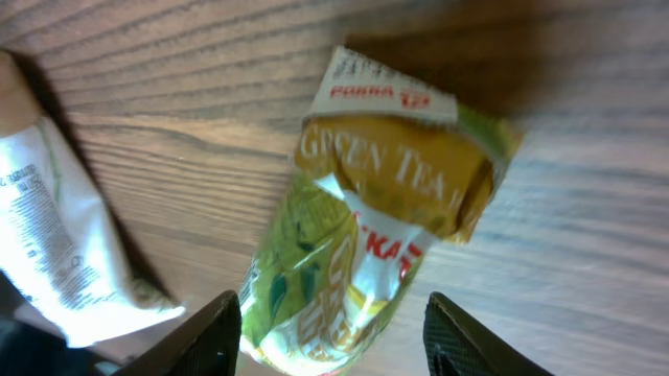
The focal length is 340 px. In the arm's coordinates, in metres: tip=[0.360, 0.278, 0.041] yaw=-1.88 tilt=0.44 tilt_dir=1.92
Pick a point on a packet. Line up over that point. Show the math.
Packet: pixel (402, 157)
Where the gripper would land: (330, 310)
Error right in the picture ≈ 0.013 m
Error up in the picture ≈ 0.051 m
Picture right, in the arm's axes = (cos(yaw), sin(yaw)) = (cos(-1.88), sin(-1.88)) = (-0.304, -0.953)
Picture up, in the arm's axes = (-sin(yaw), cos(yaw)) = (0.953, -0.304)
Move = error right × picture right + error up × picture up = 0.013 × (-0.304, -0.953) + 0.051 × (0.953, -0.304) = (0.045, -0.028) m
New position = tip + move = (0.360, 0.278) + (0.045, -0.028) = (0.405, 0.250) m
Length of the move = √(0.045² + (-0.028)²) = 0.053 m
Lined up before moving (within 0.02 m)? 0.053 ≥ 0.02, so no
